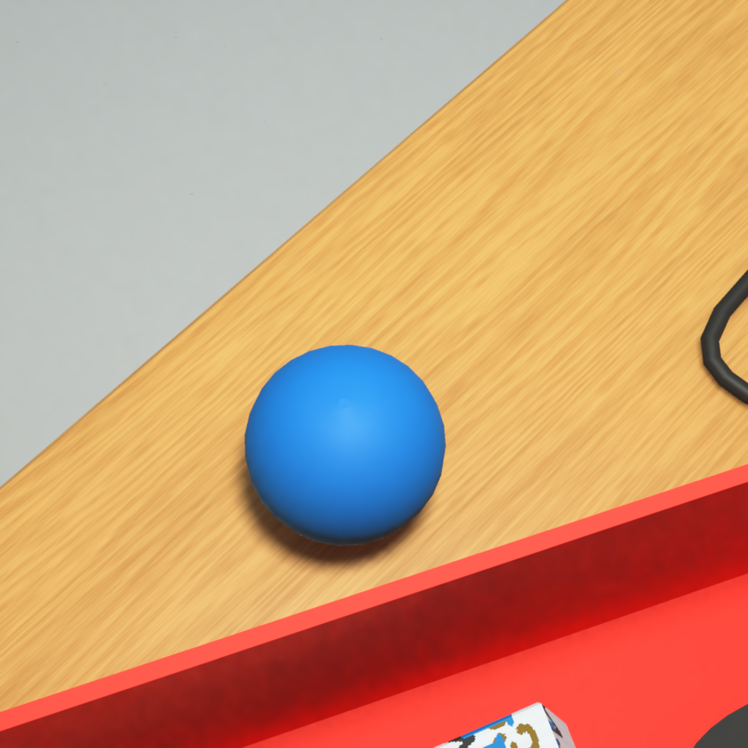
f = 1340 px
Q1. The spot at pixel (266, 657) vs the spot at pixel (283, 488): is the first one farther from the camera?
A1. No

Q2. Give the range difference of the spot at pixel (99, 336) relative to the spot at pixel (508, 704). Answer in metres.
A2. ~0.894 m

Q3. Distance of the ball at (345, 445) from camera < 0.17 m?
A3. No

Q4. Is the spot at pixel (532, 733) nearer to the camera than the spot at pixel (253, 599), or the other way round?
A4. The spot at pixel (532, 733)

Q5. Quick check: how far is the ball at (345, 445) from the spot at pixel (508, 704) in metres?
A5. ~0.105 m

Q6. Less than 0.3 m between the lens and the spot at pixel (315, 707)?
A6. No

